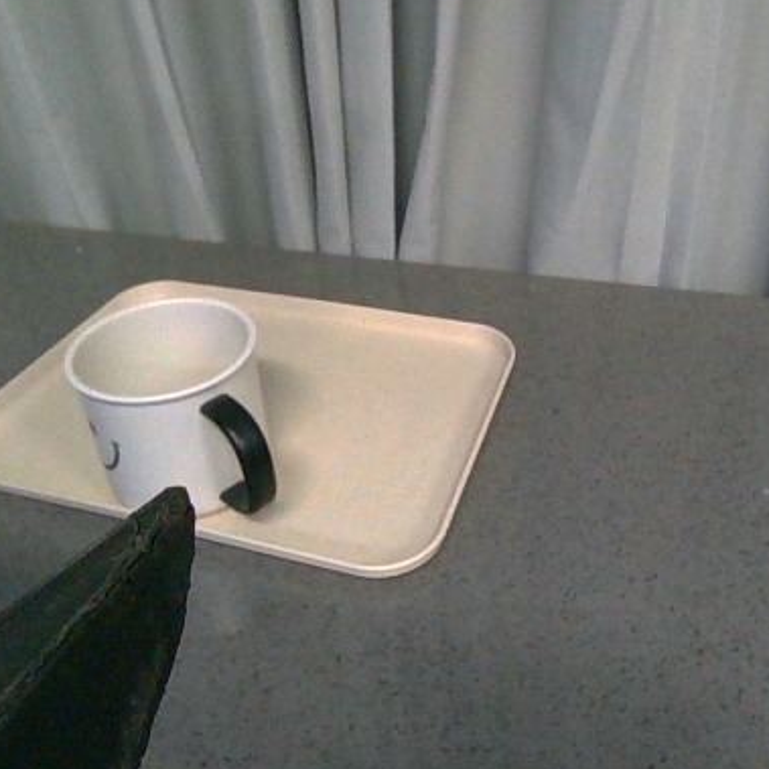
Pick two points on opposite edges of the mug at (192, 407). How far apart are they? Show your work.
Physical size ≈ 8.3 cm
Edges: (88, 420), (261, 399)
Apparent size = √((261 - 88)² + (420 - 399)²) = 174 px
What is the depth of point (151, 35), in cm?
61.4
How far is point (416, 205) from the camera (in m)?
0.651
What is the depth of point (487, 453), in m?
0.474
